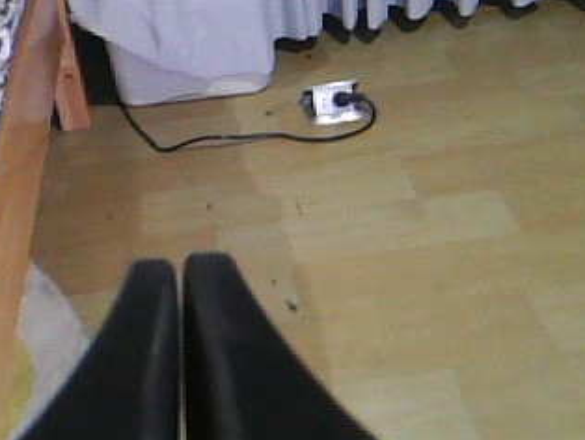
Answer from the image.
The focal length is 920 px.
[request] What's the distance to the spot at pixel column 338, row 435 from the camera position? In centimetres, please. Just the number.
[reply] 8.2
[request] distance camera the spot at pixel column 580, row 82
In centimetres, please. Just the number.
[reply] 190.9
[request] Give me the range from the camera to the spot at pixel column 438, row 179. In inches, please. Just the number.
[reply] 66.6
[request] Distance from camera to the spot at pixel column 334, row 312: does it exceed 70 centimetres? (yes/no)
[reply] Yes.
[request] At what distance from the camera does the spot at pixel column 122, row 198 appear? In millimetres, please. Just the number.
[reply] 1698
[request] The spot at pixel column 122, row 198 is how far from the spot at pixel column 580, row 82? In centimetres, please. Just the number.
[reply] 93.4
